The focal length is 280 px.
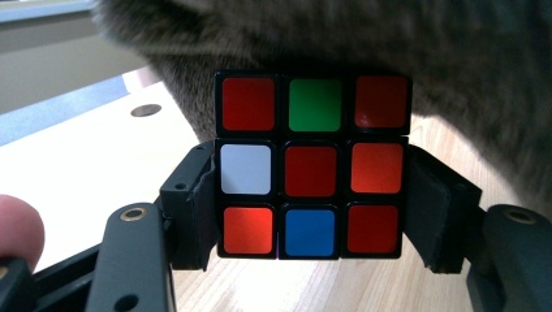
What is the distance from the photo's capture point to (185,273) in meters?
0.217

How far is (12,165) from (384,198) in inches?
17.21

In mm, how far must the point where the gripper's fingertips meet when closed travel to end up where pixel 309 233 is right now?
29

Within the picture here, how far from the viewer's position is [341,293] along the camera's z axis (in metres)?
0.201

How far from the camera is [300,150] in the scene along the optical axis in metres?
0.089

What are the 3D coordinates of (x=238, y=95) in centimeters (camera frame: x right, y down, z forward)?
(-1.2, -1.9, 8.8)

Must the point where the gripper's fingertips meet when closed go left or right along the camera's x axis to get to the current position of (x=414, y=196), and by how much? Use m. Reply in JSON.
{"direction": "right", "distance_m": 0.033}

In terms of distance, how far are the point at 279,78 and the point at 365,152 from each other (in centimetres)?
3.5

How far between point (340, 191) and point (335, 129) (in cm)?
2.0

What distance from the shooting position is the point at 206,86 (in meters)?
0.127

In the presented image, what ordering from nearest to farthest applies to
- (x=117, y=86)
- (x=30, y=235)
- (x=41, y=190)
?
1. (x=30, y=235)
2. (x=41, y=190)
3. (x=117, y=86)

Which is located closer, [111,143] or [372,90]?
[372,90]

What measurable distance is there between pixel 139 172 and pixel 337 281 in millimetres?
244

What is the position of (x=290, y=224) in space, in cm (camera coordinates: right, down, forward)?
(0.5, 2.2, 9.0)

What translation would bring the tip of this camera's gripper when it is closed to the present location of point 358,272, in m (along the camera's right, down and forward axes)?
(0.053, 0.081, 0.100)

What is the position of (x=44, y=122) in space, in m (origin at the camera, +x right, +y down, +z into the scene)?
(-1.390, -0.200, 1.686)

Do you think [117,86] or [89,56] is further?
[117,86]

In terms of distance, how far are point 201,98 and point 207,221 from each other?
68 millimetres

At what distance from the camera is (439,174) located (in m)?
0.079

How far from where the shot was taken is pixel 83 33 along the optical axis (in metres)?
1.377

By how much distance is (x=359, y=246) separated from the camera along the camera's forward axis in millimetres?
91

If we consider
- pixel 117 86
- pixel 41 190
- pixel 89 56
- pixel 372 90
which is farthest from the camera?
pixel 117 86

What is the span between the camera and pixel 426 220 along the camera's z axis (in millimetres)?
80

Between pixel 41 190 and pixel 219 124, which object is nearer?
pixel 219 124

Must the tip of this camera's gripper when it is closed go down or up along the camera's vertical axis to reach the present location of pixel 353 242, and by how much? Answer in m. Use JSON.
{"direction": "down", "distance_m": 0.020}

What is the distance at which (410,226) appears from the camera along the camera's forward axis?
0.088m

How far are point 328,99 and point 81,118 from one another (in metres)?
0.478
